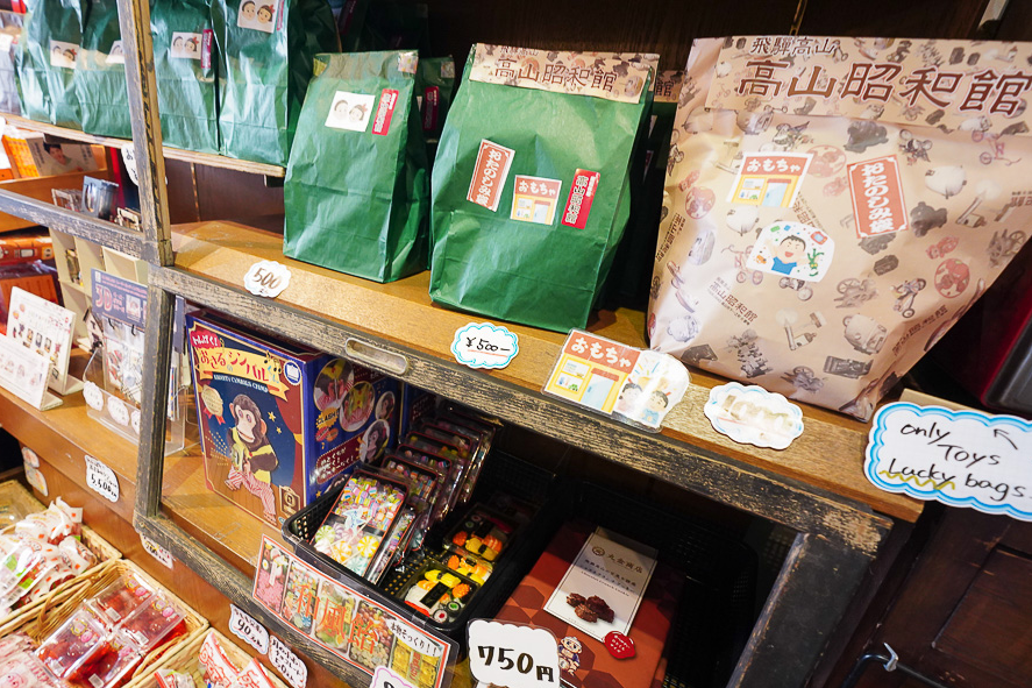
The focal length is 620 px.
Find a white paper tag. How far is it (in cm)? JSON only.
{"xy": [754, 416], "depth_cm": 48.6}
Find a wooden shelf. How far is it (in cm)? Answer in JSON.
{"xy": [520, 384], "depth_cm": 55.2}
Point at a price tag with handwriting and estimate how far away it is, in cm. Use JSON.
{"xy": [513, 657], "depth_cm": 63.5}
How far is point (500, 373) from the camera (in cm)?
56.1
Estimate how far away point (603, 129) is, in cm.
53.1
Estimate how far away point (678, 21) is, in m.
0.721
